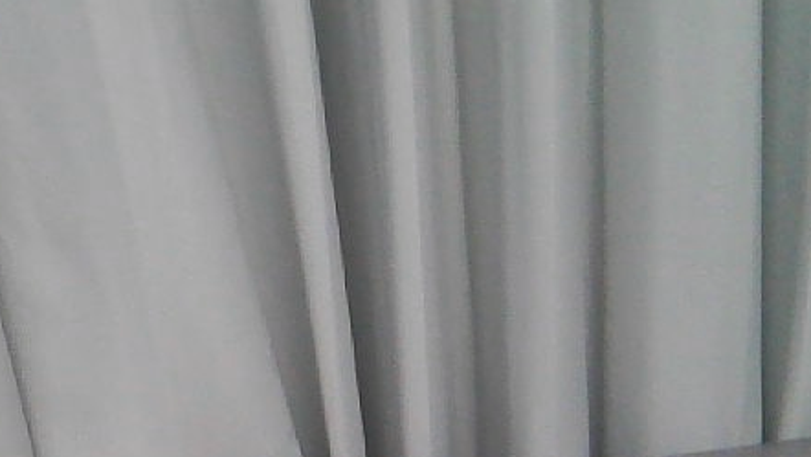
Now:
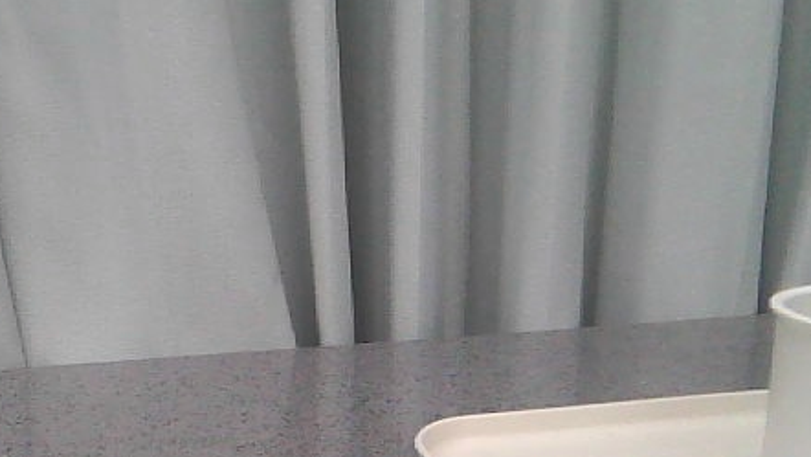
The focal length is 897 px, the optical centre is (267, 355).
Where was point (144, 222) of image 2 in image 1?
[161, 391]
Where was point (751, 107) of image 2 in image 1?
[738, 248]
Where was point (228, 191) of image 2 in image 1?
[241, 357]
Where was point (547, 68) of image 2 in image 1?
[539, 225]
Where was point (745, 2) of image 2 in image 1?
[725, 153]
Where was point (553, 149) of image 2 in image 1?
[549, 299]
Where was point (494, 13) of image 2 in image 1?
[484, 174]
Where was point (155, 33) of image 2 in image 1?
[165, 219]
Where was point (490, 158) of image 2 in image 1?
[490, 306]
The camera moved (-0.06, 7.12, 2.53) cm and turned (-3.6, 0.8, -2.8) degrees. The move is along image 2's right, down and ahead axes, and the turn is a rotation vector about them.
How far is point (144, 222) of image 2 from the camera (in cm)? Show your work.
Same point in image 1: (161, 391)
Lens distortion: small
Corrected for the turn = (161, 391) rotated by (3.6, -0.8, 2.8) degrees = (148, 329)
Shift in y = 329 − 222 = 107 px
Pixels from centre = 329 − 355 = -26 px
Depth = (focal length × move down − pixels from centre × move ahead) / shift = (897 × 7.12 − (-26) × 2.53) / 107 = (6386.64 − (-65.78)) / 107 = 6452.42 / 107 = 60.3 cm
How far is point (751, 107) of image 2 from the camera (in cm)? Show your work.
Same point in image 1: (738, 248)
Lens distortion: small
Corrected for the turn = (738, 248) rotated by (3.6, -0.8, 2.8) degrees = (732, 214)
Shift in y = 214 − 107 = 107 px
Pixels from centre = 214 − 355 = -141 px
Depth = (focal length × move down − pixels from centre × move ahead) / shift = (897 × 7.12 − (-141) × 2.53) / 107 = (6386.64 − (-356.73)) / 107 = 6743.37 / 107 = 63.0 cm
